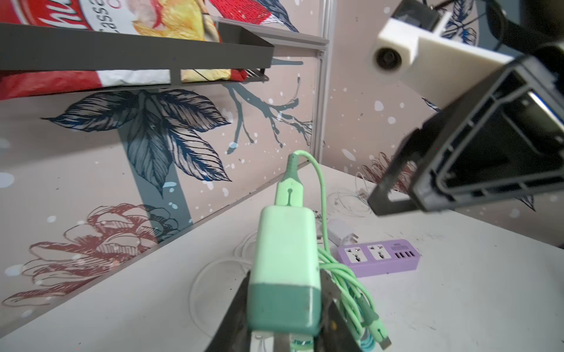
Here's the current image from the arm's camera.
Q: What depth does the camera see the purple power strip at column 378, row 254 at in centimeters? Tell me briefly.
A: Somewhere near 38.9cm.
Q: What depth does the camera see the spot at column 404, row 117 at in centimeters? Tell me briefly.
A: Somewhere near 62.9cm.
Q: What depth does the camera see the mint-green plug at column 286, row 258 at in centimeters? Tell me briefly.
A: Somewhere near 7.6cm.
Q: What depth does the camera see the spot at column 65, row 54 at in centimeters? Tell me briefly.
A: Somewhere near 19.2cm.
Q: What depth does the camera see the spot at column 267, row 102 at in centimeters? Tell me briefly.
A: Somewhere near 63.3cm.
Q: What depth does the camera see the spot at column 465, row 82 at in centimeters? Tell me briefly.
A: Somewhere near 13.3cm.
